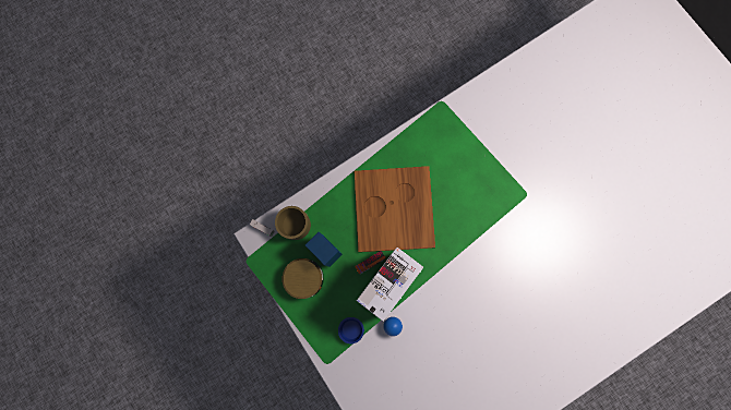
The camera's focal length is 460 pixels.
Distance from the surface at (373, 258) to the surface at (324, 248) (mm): 111
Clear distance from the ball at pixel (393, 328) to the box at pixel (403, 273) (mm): 9
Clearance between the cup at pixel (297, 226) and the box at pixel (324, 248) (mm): 28
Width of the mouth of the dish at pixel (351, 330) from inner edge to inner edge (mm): 47
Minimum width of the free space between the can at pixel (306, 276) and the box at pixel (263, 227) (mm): 76
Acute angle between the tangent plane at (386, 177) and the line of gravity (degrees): 90
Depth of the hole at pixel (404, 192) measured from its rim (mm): 4
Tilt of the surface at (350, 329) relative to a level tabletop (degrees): 0
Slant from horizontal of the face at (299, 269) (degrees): 0
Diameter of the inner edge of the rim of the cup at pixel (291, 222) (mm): 60
